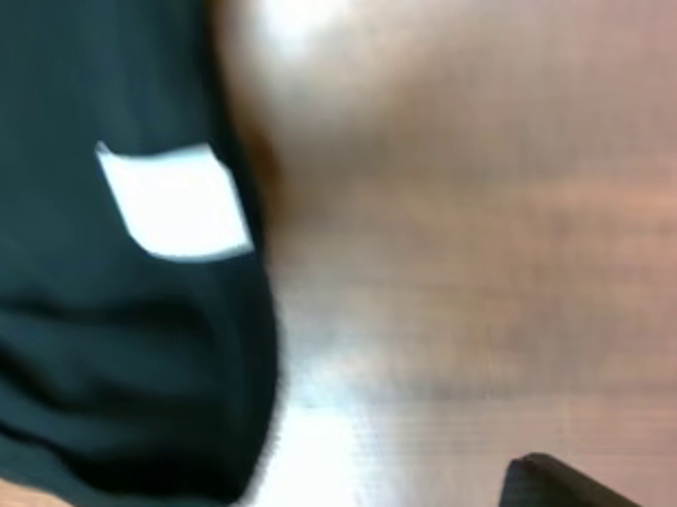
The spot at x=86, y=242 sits 7.0in from the camera.
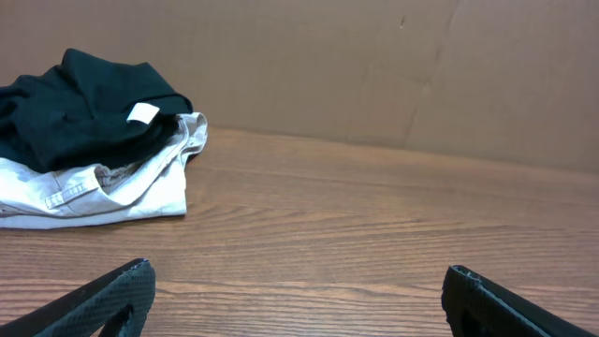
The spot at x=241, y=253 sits 13.0in from the camera.
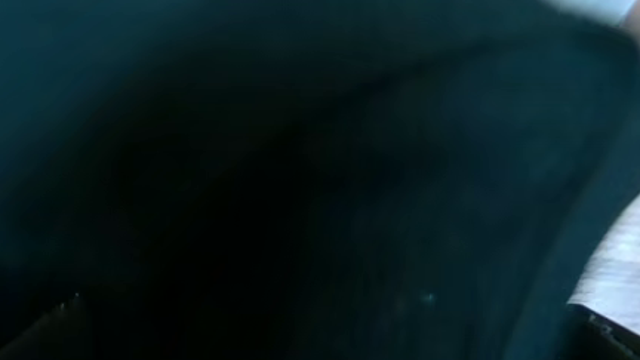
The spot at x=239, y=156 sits 8.3in from the camera.
